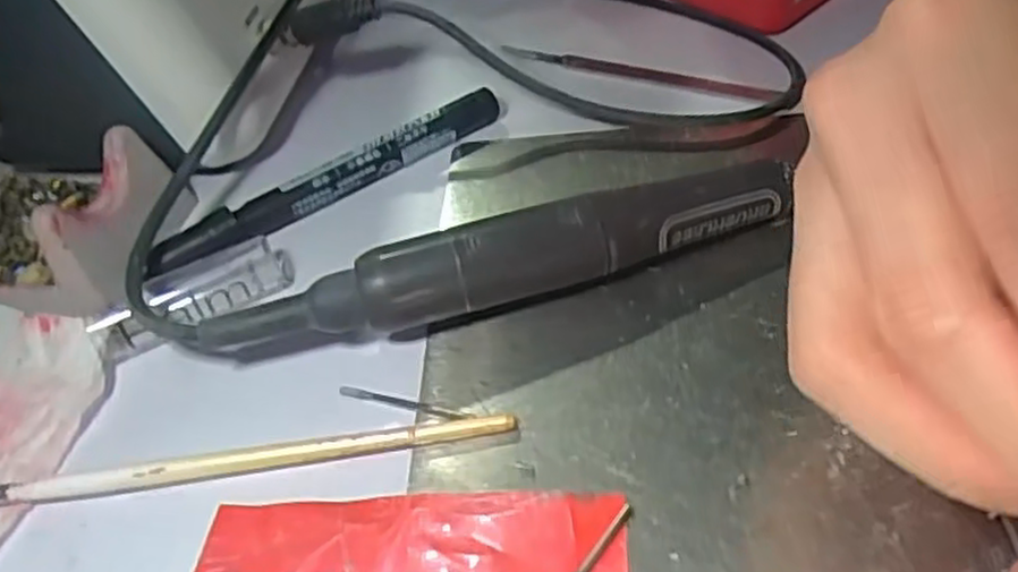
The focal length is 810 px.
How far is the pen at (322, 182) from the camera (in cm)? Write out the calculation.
Opposite edges: (147, 266), (499, 105)
True size parallel to the image plane ≈ 14.8 cm
Apparent size = √((499 − 147)² + (266 − 105)²) = 387 px
Depth = focal length × true size ÷ apparent size = 810 × 14.8 ÷ 387 = 31.0 cm
